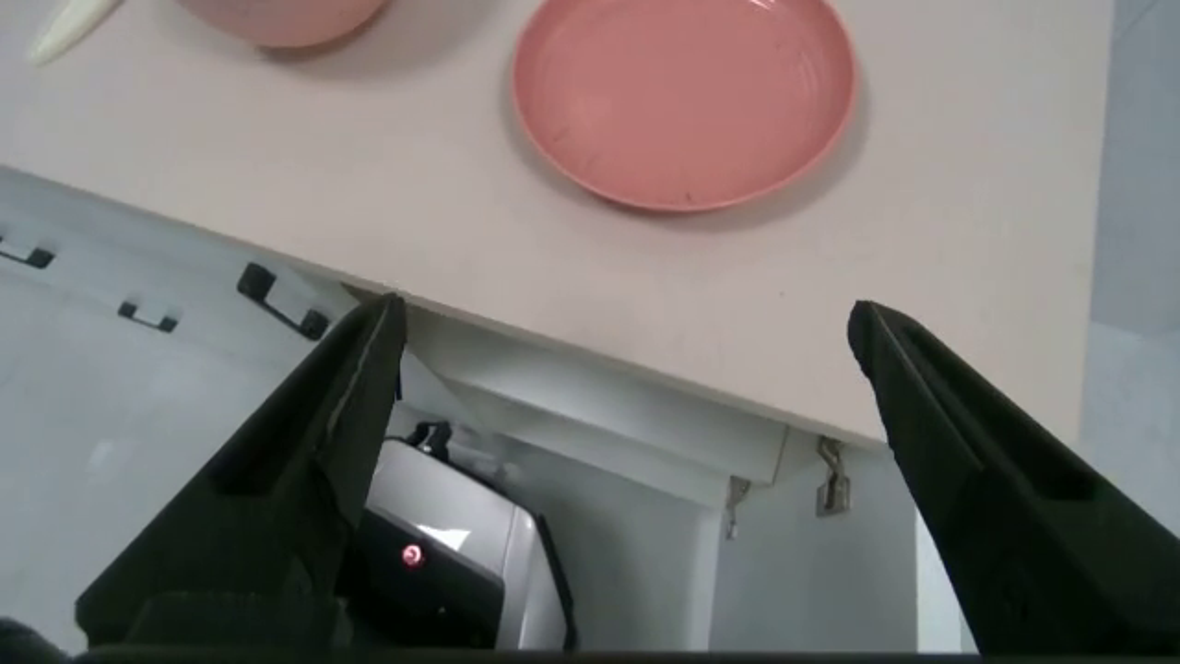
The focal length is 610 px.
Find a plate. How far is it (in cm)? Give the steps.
Pixel: (686, 96)
Edge pixels: (513, 106), (852, 106)
Size in pixels = 852 − 513 = 339 px
Physical size ≈ 17.2 cm
Distance from the camera = focal length × physical size / size in pixels = 610 × 17.2 / 339 = 30.9 cm
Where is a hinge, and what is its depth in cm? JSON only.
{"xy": [832, 484], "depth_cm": 39.7}
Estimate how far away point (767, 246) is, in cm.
30.0
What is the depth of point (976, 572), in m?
0.085
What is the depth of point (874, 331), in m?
0.115
